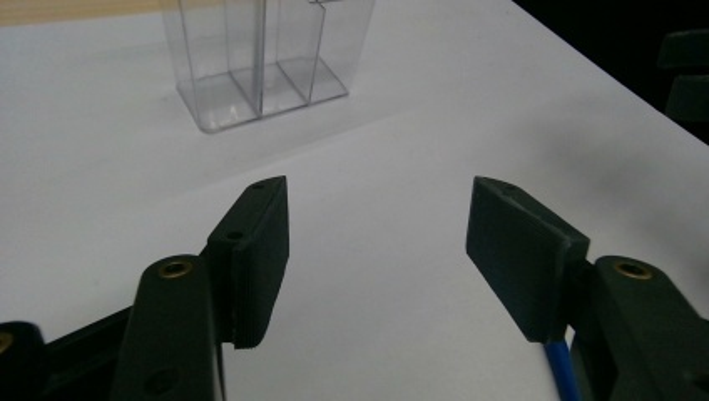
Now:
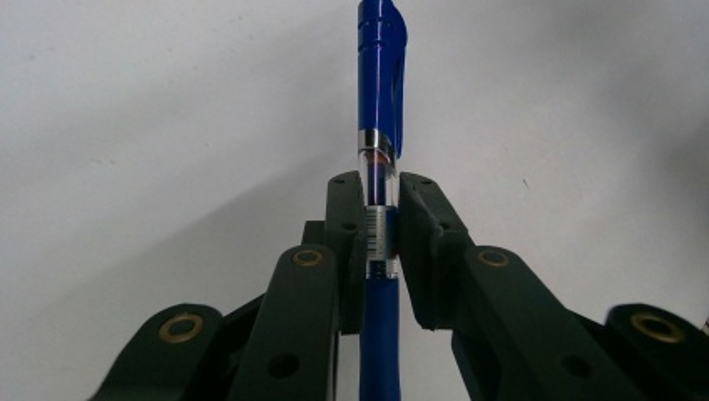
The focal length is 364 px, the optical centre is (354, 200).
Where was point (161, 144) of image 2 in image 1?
[381, 244]
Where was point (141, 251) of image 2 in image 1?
[377, 300]
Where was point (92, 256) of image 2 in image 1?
[354, 300]
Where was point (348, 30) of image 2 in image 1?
[468, 187]
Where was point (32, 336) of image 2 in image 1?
[330, 340]
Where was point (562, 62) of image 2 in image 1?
[602, 203]
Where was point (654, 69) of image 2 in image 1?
[672, 208]
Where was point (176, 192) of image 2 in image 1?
[391, 270]
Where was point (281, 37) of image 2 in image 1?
[434, 190]
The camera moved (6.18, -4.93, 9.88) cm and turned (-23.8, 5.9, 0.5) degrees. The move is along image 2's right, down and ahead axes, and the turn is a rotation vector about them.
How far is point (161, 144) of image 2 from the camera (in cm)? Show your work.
In image 1: (381, 244)
Lens distortion: small
Corrected for the turn = (381, 244) rotated by (23.8, -5.9, -0.5) degrees = (343, 89)
Disparity in x = 343 - 161 = 182 px
Pixels from centre = 343 - 354 = -11 px
Depth = (focal length * move right - pixels from centre * move ahead) / disparity = (364 * 6.18 - (-11) * 9.88) / 182 = (2249.52 - (-108.68)) / 182 = 2358.2 / 182 = 13.0 cm
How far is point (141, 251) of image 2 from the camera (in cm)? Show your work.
In image 1: (377, 300)
Lens distortion: small
Corrected for the turn = (377, 300) rotated by (23.8, -5.9, -0.5) degrees = (339, 146)
Disparity in x = 339 - 141 = 198 px
Pixels from centre = 339 - 354 = -15 px
Depth = (focal length * move right - pixels from centre * move ahead) / disparity = (364 * 6.18 - (-15) * 9.88) / 198 = (2249.52 - (-148.2)) / 198 = 2397.72 / 198 = 12.1 cm
